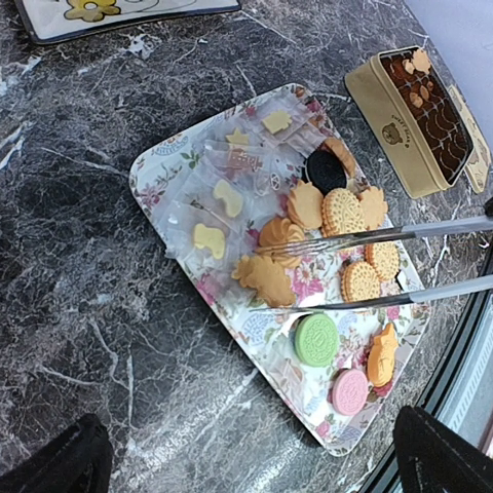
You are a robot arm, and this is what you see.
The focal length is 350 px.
Query: Does the direction the gripper faces take it within 3 centimetres of the rectangular floral tray at (147, 176)?
A: No
B: Yes
Result: A: No
Query: What move in the gripper's own frame would carry the fingertips to the gold tin at (388, 128)?
A: right 16.3 centimetres, down 6.2 centimetres, forward 33.8 centimetres
B: left 16.3 centimetres, down 6.2 centimetres, forward 33.8 centimetres
C: right 16.3 centimetres, up 6.2 centimetres, forward 33.8 centimetres
D: left 16.3 centimetres, up 6.2 centimetres, forward 33.8 centimetres
Result: C: right 16.3 centimetres, up 6.2 centimetres, forward 33.8 centimetres
Query: Tell me whether the jaws would still fall short of the rectangular floral tray at (147, 176) once pushed 11 centimetres along their axis.
A: Yes
B: No
Result: A: Yes
